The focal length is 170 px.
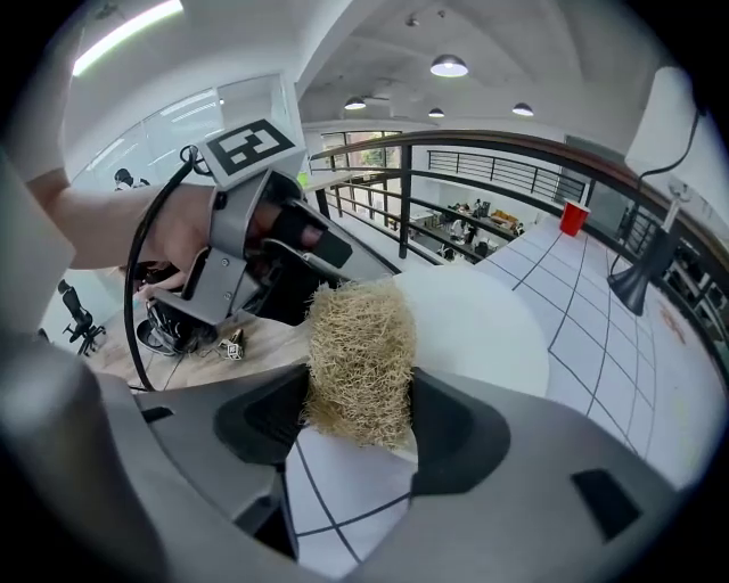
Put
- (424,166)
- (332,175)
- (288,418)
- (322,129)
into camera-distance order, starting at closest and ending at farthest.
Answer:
(288,418) → (332,175) → (322,129) → (424,166)

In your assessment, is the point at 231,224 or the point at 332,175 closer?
the point at 231,224

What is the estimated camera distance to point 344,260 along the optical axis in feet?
0.388

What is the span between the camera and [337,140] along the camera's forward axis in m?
4.890

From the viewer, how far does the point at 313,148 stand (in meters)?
4.615

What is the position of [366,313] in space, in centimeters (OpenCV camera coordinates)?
(0.2, 1.3, 8.3)

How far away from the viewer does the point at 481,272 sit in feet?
0.628

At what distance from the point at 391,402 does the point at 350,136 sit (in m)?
7.319

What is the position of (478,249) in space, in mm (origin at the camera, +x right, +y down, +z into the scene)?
(3601, -1145, 4661)

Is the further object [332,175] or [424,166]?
[424,166]

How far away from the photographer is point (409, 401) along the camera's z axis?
78 mm

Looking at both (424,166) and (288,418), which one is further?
(424,166)

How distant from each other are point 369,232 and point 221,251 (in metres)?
1.906

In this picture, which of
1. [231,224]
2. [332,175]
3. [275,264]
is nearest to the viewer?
[231,224]

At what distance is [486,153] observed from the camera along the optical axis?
4.226 m

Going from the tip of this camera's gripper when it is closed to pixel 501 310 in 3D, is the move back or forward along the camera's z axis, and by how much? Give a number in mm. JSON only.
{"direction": "forward", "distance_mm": 39}

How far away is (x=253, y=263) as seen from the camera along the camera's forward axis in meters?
0.109

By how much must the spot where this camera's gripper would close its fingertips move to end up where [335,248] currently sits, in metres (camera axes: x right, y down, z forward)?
(-0.011, -0.079, 0.009)

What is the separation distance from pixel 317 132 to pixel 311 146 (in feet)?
1.601

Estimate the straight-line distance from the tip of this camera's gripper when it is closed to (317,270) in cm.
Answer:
6.9

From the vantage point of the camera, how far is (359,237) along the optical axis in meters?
1.842

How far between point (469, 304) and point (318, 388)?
6.25 inches

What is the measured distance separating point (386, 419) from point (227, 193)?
0.529ft

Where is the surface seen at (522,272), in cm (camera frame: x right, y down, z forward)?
(21.5, -1.9, 18.2)

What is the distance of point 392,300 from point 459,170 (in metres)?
7.943

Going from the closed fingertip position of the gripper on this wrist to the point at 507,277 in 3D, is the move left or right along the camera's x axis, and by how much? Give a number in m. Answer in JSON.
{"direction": "right", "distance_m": 0.191}

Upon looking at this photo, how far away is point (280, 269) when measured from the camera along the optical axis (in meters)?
0.120
